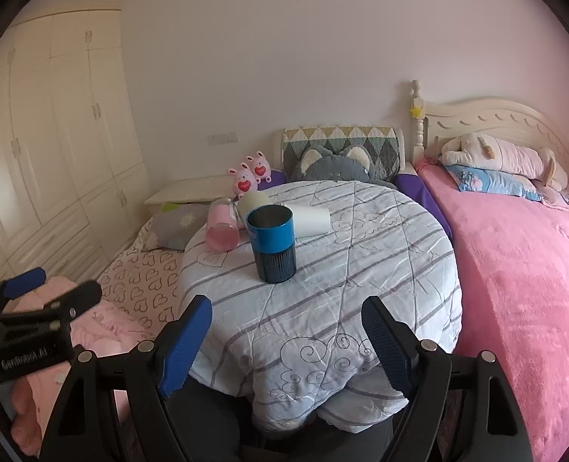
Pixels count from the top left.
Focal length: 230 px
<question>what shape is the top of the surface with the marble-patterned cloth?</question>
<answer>it looks round.</answer>
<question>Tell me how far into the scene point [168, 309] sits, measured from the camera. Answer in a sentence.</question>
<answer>From where the picture was taken, point [168, 309] is about 0.904 meters away.</answer>
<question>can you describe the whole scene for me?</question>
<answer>it's a bedroom with pale walls, tall white cupboards on the left and a bed with pink covers on the right. in the middle there's a surface draped in a white and grey marble-patterned cloth, with a few colourful cups on it. black gripper fingers show along the bottom of the view.</answer>
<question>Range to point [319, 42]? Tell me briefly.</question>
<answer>Point [319, 42] is at a depth of 1.062 meters.</answer>
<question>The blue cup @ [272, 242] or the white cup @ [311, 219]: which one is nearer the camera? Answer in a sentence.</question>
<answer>Of the blue cup @ [272, 242] and the white cup @ [311, 219], the camera is closer to the blue cup.</answer>
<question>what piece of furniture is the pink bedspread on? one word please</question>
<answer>bed</answer>
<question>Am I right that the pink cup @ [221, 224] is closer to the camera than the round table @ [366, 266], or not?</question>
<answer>Nope</answer>
